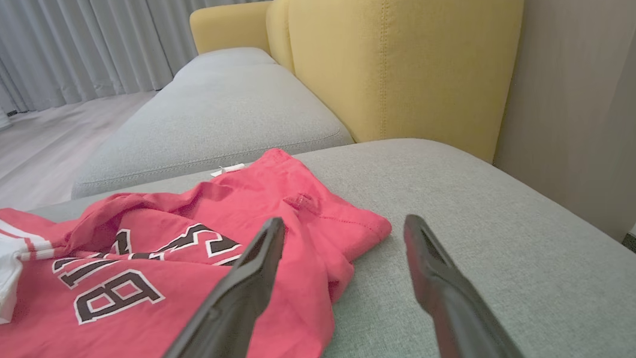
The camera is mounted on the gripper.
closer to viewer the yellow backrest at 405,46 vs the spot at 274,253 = spot at 274,253
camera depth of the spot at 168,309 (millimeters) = 183
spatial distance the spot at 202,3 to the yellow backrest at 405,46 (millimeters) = 3275
